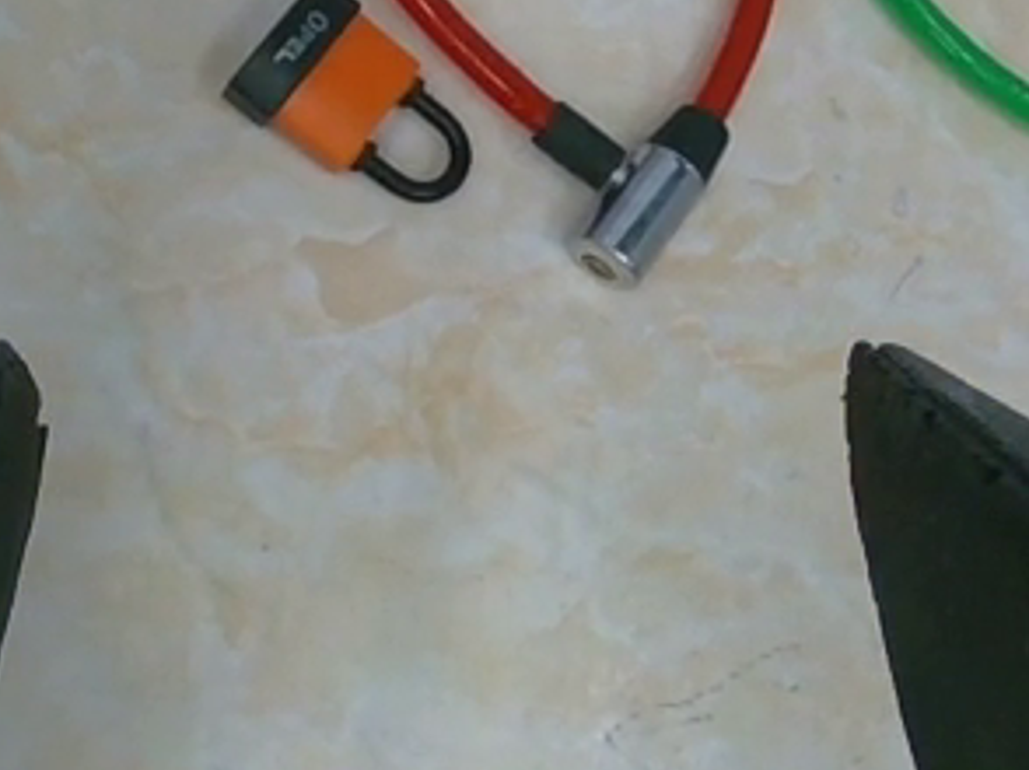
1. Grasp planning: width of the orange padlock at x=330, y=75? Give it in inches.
1.7 in
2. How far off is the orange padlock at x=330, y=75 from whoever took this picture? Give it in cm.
39.6 cm
